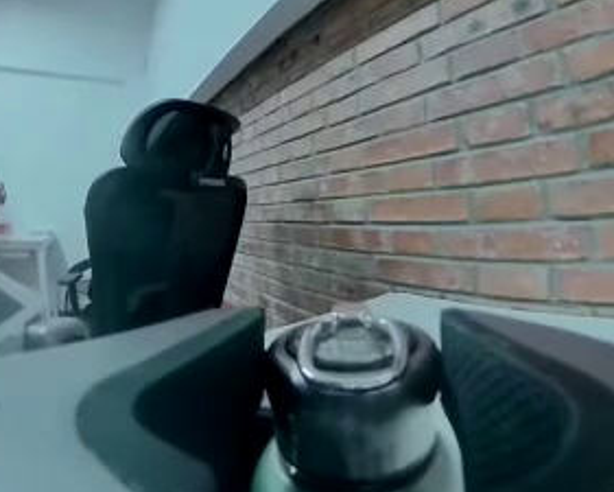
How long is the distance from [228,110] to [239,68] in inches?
11.22

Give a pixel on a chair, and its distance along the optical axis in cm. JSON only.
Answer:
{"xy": [162, 215], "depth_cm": 66.9}

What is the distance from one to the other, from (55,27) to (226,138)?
3299mm

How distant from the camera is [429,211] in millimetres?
559

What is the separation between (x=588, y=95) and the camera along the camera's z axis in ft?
0.999

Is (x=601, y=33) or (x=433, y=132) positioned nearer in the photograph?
(x=601, y=33)

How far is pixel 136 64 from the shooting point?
9.467 ft

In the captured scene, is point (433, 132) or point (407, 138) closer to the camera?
point (433, 132)

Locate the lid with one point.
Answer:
(344,359)

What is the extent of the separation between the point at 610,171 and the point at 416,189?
323mm

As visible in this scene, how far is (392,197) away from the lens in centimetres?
62.7

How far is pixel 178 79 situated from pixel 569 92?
1.772m

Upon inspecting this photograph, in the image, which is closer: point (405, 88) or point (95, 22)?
point (405, 88)

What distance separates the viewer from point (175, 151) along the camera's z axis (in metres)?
0.685

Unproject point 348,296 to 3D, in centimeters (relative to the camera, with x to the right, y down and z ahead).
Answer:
(9.5, 11.8, 78.4)

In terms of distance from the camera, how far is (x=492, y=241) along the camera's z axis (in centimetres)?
46.8

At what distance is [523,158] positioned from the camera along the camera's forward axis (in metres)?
0.402

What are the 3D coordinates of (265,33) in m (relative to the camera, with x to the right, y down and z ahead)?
(-0.137, -0.607, 0.828)

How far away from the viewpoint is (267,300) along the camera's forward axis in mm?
1153
